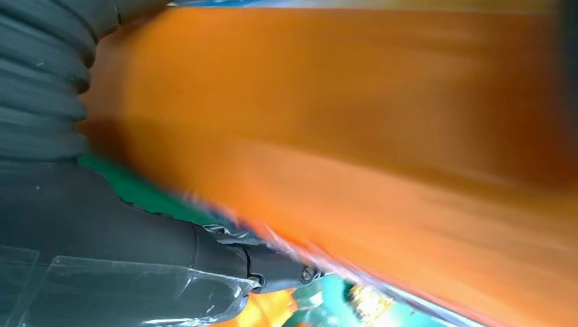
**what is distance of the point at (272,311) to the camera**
23.2 centimetres.

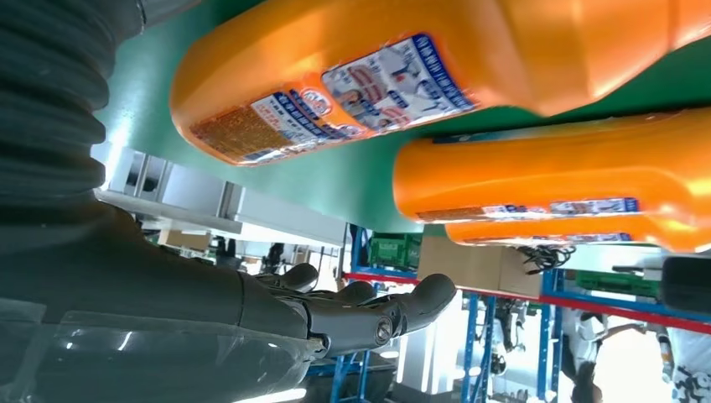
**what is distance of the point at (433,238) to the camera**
84.0 centimetres.

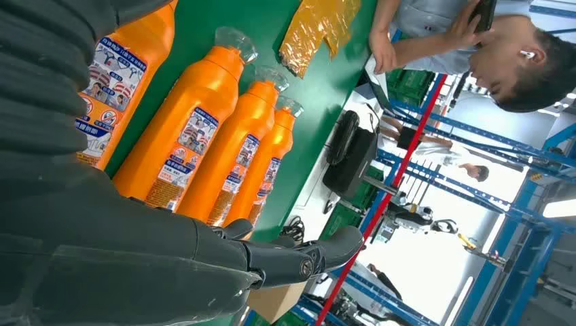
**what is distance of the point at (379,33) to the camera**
85.2 centimetres.

